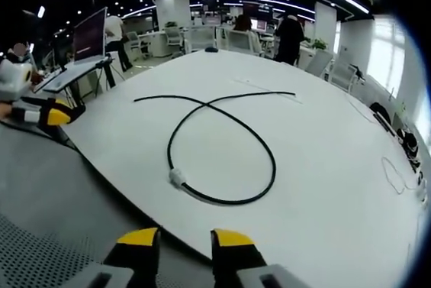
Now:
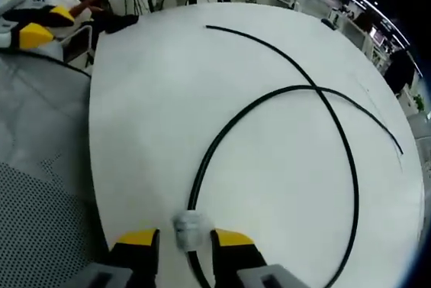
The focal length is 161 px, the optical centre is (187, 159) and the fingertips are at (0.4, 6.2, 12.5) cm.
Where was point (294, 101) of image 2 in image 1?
[195, 118]
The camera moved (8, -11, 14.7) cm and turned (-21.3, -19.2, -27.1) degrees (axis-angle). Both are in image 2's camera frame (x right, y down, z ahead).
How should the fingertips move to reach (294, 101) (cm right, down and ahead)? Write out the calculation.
In image 1: (195, 118)
Lens distortion: too large to triangulate
Estimated depth ≈ 16.1 cm
Right of the camera ≈ 13.5 cm
Down from the camera ≈ -7.3 cm
Offset = (right, down, depth) − fingertips = (13.5, -7.3, 16.1) − (0.4, 6.2, 12.5) = (13.1, -13.5, 3.6) cm
Is that point where the fingertips would close? no
